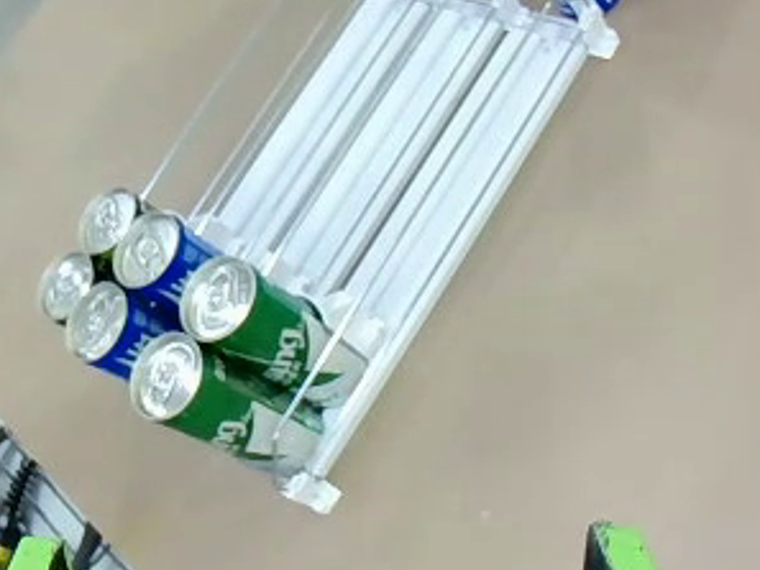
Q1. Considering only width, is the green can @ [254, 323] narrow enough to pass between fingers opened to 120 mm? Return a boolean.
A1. true

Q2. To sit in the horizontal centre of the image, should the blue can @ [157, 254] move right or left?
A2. right

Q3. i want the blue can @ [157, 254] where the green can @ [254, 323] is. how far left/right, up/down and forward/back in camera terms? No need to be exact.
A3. 64 mm to the right / 38 mm down / 49 mm back

